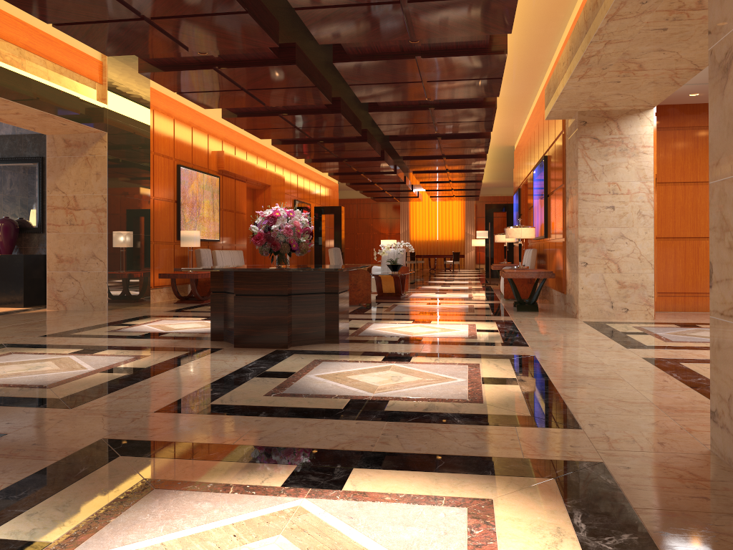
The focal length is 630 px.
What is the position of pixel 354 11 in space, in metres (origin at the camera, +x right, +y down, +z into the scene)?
(-0.12, -2.37, 6.30)

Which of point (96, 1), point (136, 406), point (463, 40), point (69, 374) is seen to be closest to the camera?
point (136, 406)

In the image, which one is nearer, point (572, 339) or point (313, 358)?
point (313, 358)

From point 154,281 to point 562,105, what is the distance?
24.5ft

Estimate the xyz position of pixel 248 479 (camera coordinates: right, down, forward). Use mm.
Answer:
(-464, 900, 2486)

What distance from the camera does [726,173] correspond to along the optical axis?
8.71 ft

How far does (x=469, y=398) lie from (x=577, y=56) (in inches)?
157

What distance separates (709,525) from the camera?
2.06m

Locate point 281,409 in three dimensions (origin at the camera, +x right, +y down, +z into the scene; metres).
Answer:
(-0.48, 0.90, 3.59)

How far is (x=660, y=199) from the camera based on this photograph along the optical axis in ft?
30.3

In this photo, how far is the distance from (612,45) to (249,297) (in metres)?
4.01

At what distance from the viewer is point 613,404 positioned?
367 centimetres

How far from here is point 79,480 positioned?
2475 mm

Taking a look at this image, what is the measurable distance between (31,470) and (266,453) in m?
0.95

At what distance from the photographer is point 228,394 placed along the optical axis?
13.0 ft

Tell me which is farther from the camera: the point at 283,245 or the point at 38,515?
the point at 283,245

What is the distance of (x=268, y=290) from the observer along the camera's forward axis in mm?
5863

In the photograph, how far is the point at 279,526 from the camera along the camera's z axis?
2.06 m

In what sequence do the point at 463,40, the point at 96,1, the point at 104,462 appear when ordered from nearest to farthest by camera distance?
the point at 104,462
the point at 96,1
the point at 463,40

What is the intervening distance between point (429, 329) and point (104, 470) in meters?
4.97

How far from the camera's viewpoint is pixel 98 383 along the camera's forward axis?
4.32m

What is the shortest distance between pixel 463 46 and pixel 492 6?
4.94 feet

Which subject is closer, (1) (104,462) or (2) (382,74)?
(1) (104,462)
